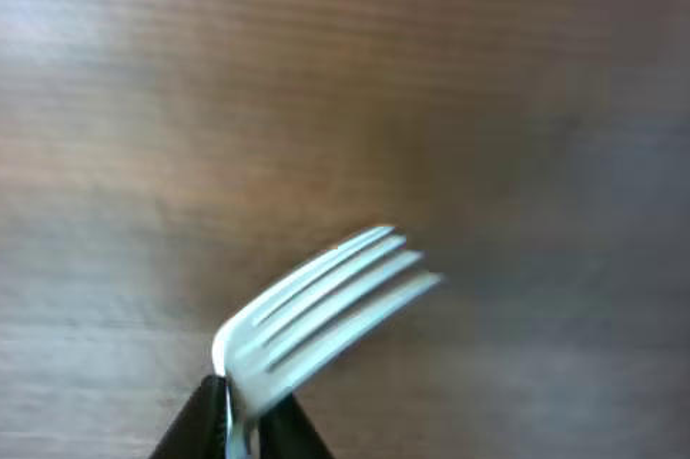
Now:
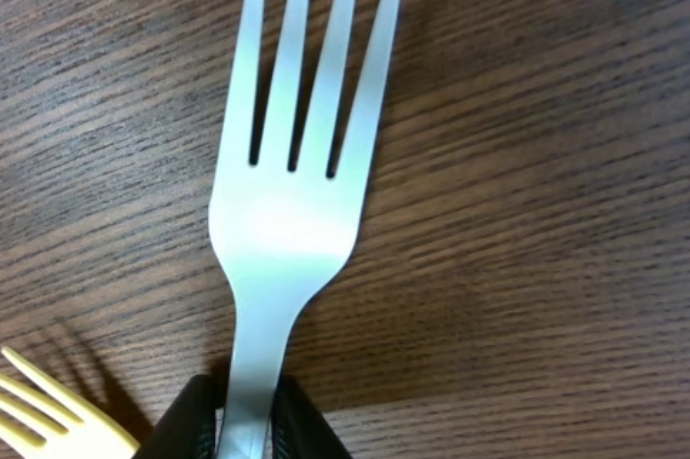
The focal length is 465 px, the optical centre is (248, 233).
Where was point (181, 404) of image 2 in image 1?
on the gripper
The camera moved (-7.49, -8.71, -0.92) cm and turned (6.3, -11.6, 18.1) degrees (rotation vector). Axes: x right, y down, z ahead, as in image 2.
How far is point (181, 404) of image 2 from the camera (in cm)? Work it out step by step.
Same point in image 1: it moves with the camera, so can't triangulate
Estimated depth ~ 7.7 cm
